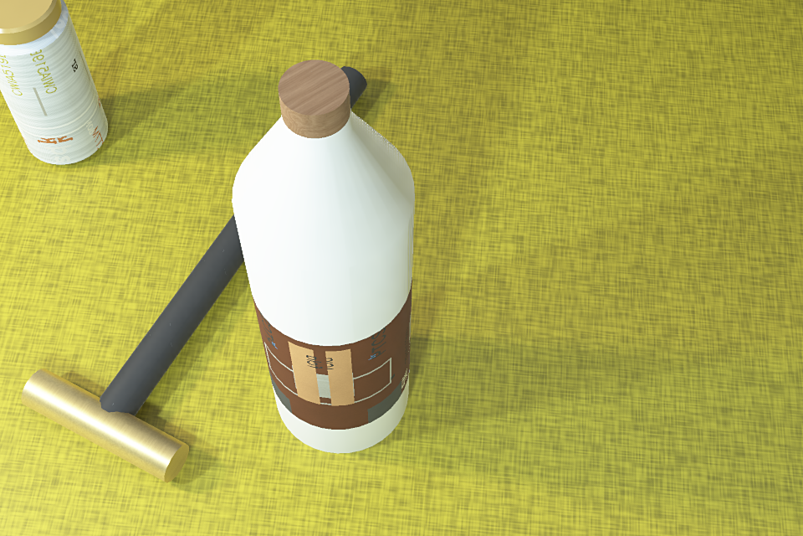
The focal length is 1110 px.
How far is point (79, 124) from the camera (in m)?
0.793
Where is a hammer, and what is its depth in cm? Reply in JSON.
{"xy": [149, 363], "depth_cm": 71.9}
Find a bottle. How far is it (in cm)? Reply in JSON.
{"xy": [329, 263], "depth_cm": 51.2}
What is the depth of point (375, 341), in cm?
59.3
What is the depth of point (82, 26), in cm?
89.6
